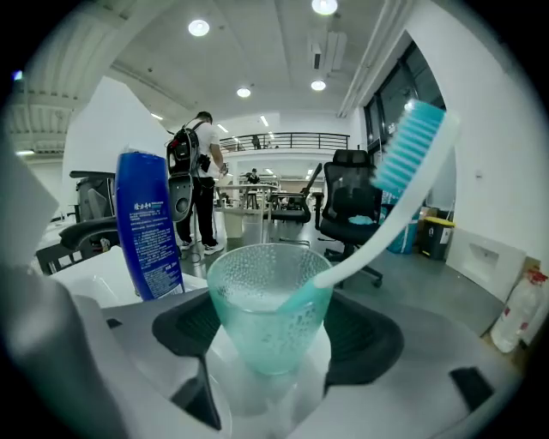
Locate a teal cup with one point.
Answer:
[270, 316]

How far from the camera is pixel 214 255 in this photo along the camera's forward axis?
129.6 cm

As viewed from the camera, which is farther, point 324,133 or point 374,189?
point 324,133

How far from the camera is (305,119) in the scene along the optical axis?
4.656 m

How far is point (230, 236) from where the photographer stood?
1.837 meters

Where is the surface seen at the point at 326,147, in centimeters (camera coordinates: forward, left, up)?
(482.6, -220.4, 322.1)

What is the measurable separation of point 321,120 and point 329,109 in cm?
61.7

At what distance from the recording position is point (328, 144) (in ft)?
15.686

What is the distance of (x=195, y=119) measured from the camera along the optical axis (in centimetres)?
104.0

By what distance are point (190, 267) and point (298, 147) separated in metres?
5.729

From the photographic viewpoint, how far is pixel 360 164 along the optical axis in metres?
1.018

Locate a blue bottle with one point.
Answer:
(147, 227)

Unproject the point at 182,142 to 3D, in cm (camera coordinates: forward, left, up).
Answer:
(96.6, 88.3, 77.6)

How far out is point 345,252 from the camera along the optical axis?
3.158 feet

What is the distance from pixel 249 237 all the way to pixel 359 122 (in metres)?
5.390

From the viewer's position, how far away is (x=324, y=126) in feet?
15.064

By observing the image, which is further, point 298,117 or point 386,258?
point 298,117

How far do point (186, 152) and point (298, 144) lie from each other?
498.5 cm

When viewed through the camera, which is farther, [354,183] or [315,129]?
[315,129]
